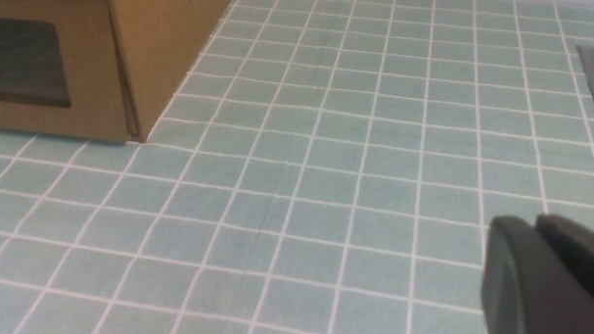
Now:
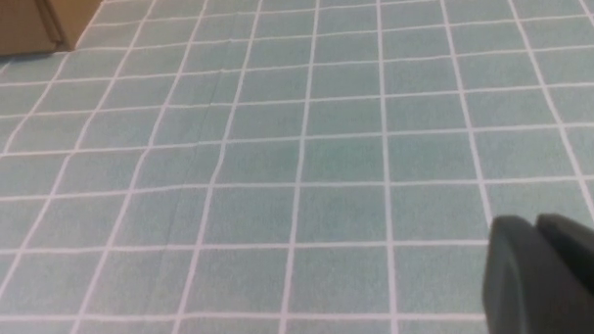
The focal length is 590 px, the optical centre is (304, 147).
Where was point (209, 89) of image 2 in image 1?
[261, 213]
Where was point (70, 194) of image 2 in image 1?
[130, 301]
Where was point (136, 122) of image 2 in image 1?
[193, 236]
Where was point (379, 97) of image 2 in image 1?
[410, 256]
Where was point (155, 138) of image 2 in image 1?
[208, 256]
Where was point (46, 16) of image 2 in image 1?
[129, 113]
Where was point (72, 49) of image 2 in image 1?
[144, 141]
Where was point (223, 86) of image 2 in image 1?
[273, 212]
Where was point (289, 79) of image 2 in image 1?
[332, 218]
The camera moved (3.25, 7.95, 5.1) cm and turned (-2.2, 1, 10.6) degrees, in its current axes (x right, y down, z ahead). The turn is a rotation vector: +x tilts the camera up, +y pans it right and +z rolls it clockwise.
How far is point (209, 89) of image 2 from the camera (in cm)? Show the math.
Same point in image 1: (261, 213)
Lens distortion: small
Without the rotation = (261, 213) rotated by (2.2, -1, -10.6) degrees = (262, 198)
Shift in y = 198 - 89 = 109 px
Pixels from centre = 198 - 147 = 51 px
Depth = (focal length * move down - pixels from centre * move ahead) / shift = (590 * 7.95 - 51 * 5.1) / 109 = (4690.5 - 260.1) / 109 = 4430.4 / 109 = 40.6 cm
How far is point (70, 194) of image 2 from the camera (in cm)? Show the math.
Same point in image 1: (130, 301)
Lens distortion: small
Without the rotation = (130, 301) rotated by (2.2, -1, -10.6) degrees = (150, 308)
Shift in y = 308 - 194 = 114 px
Pixels from centre = 308 - 147 = 161 px
Depth = (focal length * move down - pixels from centre * move ahead) / shift = (590 * 7.95 - 161 * 5.1) / 114 = (4690.5 - 821.1) / 114 = 3869.4 / 114 = 33.9 cm
